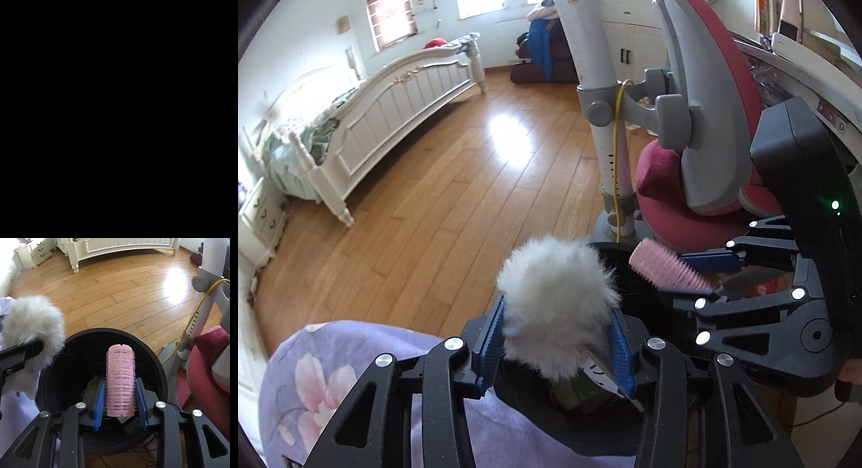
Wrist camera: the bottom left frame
> Need to know the nearer one: the black bin located at (155,359) or the spot at pixel (95,406).
Options: the black bin located at (155,359) | the spot at pixel (95,406)
the spot at pixel (95,406)
> Of the two, the spot at pixel (22,313) and the spot at pixel (209,273), which one is farther back?
Options: the spot at pixel (22,313) | the spot at pixel (209,273)
the spot at pixel (209,273)
> What's the as-the-crow-flies distance from the black bin located at (155,359) to the spot at pixel (95,406)?
Options: 26.9 cm | 18.6 cm
18.6 cm
> In this picture, how far from the camera is the spot at pixel (76,328)?
Options: 39.9 cm | 80.7 cm | 163.2 cm | 330.0 cm
80.7 cm
> The spot at pixel (143,306): less than 200 cm from camera?
Options: Yes | No
Yes
